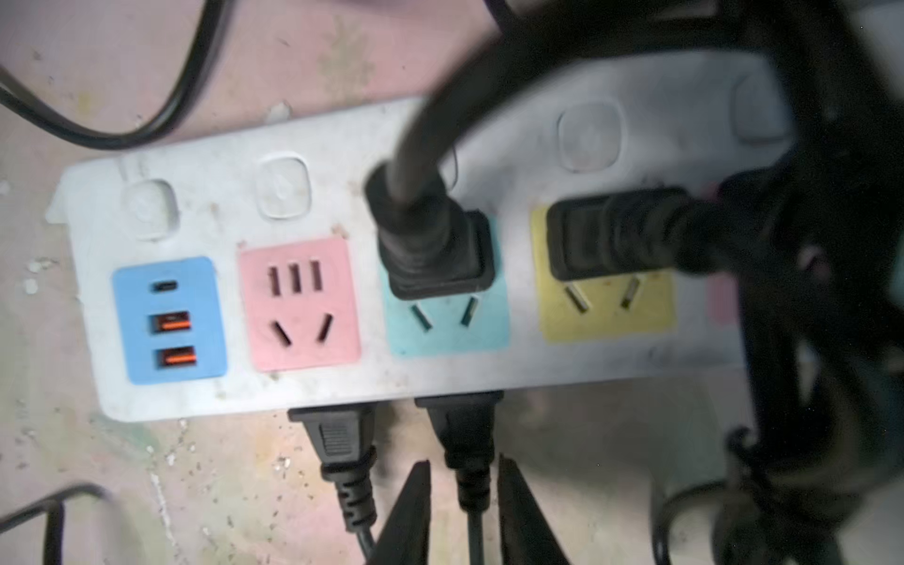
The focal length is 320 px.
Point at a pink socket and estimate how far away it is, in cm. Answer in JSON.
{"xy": [298, 303], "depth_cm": 9.1}
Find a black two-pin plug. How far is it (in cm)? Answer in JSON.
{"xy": [462, 420], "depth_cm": 9.8}
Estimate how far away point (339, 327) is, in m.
0.091
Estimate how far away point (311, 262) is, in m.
0.090
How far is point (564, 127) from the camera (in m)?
0.083
